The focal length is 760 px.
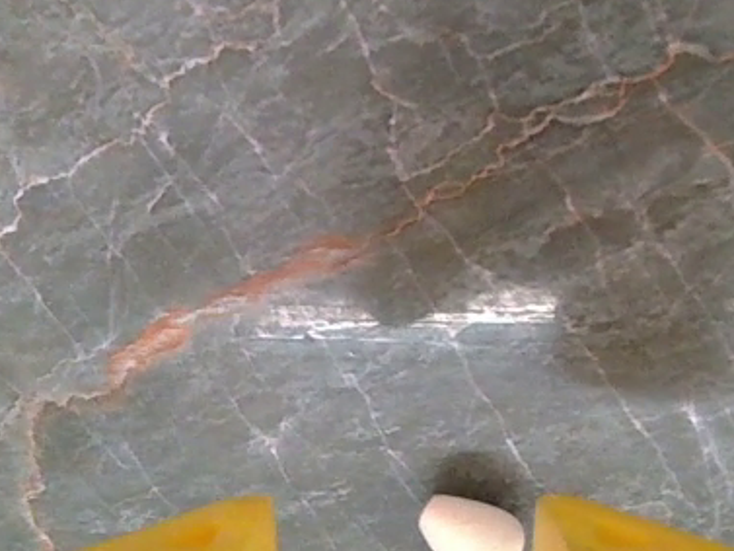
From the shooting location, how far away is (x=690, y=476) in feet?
0.366

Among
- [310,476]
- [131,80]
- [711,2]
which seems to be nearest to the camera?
[711,2]

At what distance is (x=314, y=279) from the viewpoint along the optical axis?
0.374 feet

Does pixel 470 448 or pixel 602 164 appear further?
pixel 470 448

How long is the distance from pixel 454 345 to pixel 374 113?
3.6cm

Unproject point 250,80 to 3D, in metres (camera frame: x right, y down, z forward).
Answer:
(-0.016, -0.026, 0.103)

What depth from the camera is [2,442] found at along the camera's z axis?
0.149 m

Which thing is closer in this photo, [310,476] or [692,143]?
[692,143]

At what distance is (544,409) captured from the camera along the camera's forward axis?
11.3cm

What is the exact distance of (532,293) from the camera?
10.5 cm

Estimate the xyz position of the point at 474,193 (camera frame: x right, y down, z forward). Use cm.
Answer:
(1.4, -1.1, 10.1)

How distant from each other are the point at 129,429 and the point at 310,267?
51 millimetres

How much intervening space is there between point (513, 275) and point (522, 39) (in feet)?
0.105

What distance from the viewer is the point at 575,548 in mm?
76

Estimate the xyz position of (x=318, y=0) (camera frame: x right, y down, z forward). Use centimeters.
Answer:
(-0.6, -3.5, 9.5)

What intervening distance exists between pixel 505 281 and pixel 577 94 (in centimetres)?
2.8

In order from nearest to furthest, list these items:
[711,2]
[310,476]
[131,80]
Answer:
1. [711,2]
2. [131,80]
3. [310,476]

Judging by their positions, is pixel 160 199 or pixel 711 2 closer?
pixel 711 2

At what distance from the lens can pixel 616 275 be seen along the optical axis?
101 millimetres

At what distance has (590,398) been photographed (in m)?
0.110

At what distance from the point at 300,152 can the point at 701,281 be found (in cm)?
5.6

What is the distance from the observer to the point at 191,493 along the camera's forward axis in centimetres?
14.1

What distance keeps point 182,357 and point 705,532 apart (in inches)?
3.43
